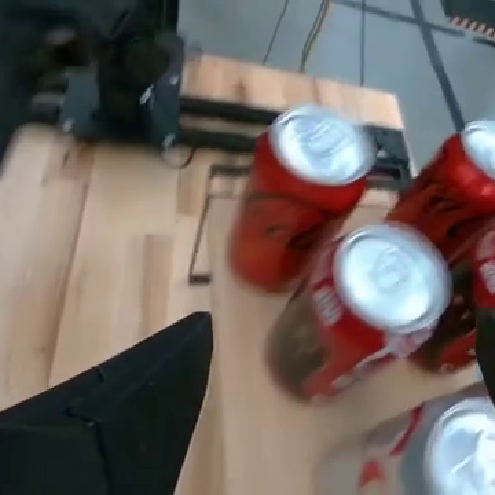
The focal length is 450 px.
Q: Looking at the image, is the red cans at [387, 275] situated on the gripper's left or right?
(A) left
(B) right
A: B
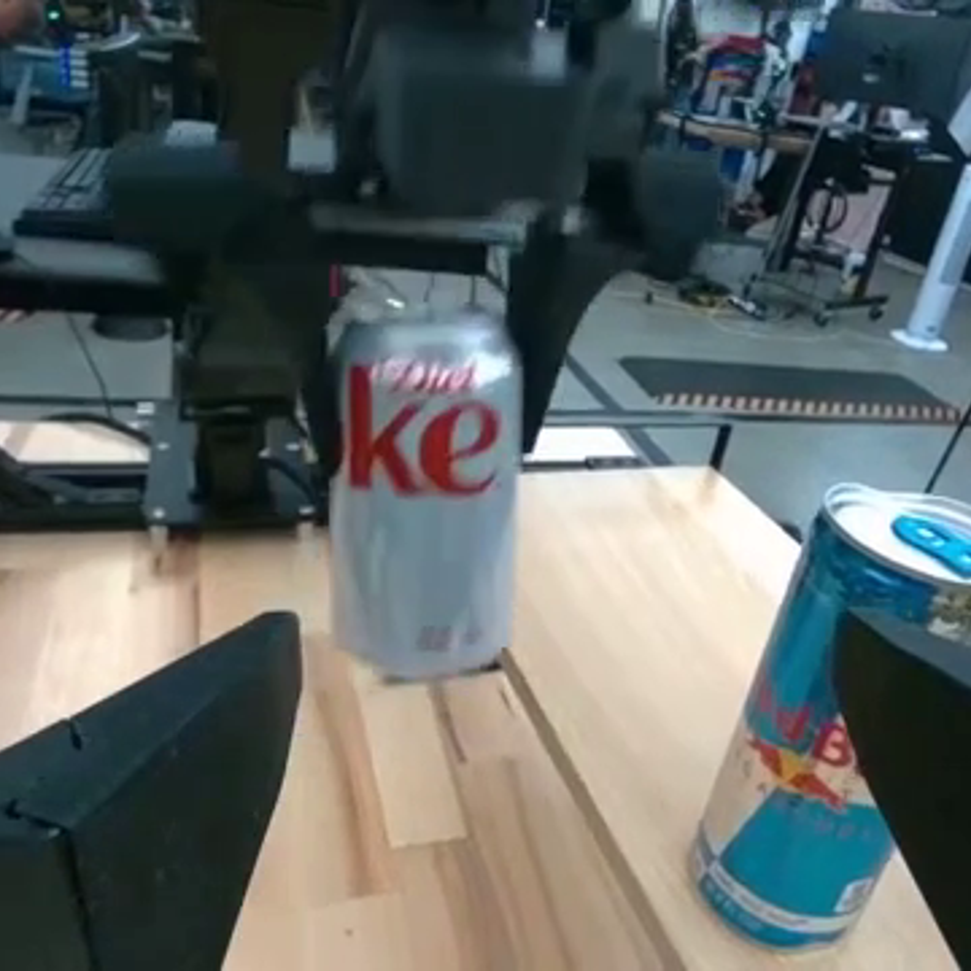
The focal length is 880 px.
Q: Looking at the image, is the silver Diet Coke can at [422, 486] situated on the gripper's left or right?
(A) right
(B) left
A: B
